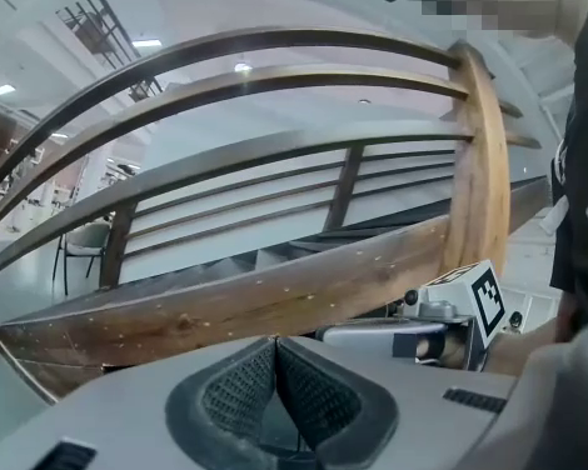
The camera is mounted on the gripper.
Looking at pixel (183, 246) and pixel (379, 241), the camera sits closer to pixel (379, 241).
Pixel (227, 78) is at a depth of 1.2 feet.
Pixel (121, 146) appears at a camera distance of 9.9 feet.
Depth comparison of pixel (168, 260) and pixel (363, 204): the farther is pixel (363, 204).
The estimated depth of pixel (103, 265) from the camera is 4.6 feet.
